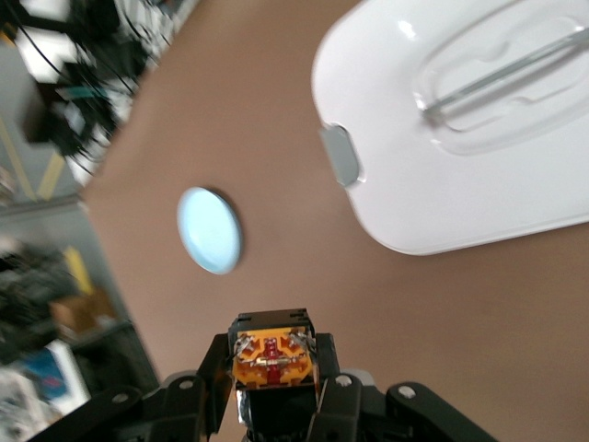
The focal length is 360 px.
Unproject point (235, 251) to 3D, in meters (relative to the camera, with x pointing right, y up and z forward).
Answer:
(-0.125, -0.060, 0.725)

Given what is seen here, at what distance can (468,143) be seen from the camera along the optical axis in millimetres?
291

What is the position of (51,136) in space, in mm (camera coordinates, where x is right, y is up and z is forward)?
(-729, 254, 1046)

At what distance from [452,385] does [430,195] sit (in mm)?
345

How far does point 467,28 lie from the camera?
10.76 inches

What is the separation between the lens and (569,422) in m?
0.433

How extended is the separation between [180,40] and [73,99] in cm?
44.4

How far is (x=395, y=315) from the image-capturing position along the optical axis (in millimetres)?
546

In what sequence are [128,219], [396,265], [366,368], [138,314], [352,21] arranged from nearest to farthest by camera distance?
[352,21] → [396,265] → [366,368] → [128,219] → [138,314]

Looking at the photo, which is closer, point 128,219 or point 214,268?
point 214,268

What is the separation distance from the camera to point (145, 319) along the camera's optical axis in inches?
42.98

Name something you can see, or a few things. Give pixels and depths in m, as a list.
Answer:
- switch (273,358): 0.138 m

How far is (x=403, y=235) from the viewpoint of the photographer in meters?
0.342

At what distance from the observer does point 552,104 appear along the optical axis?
9.94 inches

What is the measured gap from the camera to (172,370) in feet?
3.495

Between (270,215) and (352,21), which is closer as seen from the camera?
(352,21)

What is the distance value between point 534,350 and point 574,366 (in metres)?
0.040

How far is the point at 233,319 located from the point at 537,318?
58.8cm
